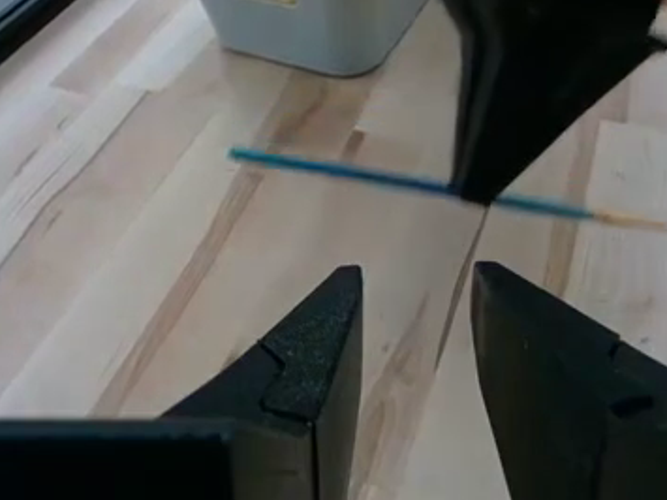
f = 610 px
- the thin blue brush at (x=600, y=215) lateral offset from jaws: Right 106 mm.
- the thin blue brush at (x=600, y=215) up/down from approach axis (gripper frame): Down 61 mm.
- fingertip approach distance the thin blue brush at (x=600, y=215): 177 mm.
